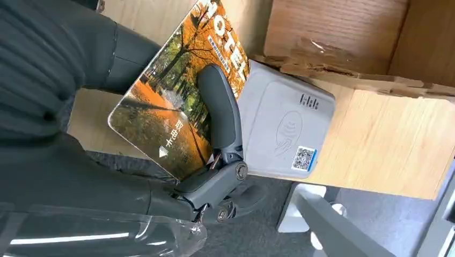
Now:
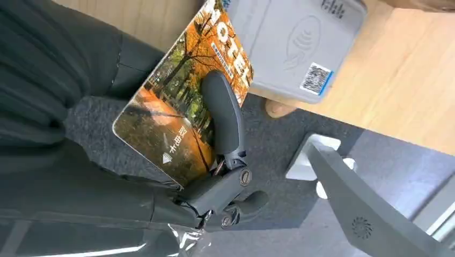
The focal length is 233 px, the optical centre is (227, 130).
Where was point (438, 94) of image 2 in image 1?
[405, 149]
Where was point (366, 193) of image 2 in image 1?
[361, 240]
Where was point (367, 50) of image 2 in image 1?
[340, 123]
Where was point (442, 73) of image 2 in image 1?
[403, 132]
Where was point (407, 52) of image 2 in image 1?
[372, 120]
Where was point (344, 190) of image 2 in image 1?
[339, 240]
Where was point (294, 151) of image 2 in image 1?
[283, 204]
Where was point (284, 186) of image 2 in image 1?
[278, 241]
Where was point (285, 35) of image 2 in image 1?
[274, 128]
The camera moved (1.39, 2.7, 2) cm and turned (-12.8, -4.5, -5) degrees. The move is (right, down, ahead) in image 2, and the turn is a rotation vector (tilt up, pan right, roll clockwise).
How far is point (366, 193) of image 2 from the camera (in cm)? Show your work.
Same point in image 1: (361, 240)
Lens distortion: small
Without the rotation = (361, 240) rotated by (12.8, 4.5, 5) degrees = (366, 196)
Disparity in y = 196 - 193 = 3 px, too small to triangulate
Depth ≈ 108.0 cm
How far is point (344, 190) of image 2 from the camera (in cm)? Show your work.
Same point in image 1: (339, 240)
Lens distortion: small
Without the rotation = (339, 240) rotated by (12.8, 4.5, 5) degrees = (345, 194)
Disparity in y = 194 - 190 = 4 px, too small to triangulate
Depth ≈ 110.5 cm
